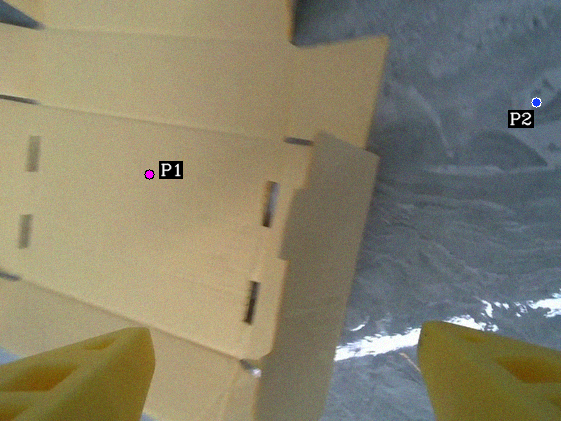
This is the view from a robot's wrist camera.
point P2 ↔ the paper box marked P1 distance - 16.7 cm.
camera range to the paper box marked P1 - 17.4 cm.
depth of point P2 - 11.8 cm.
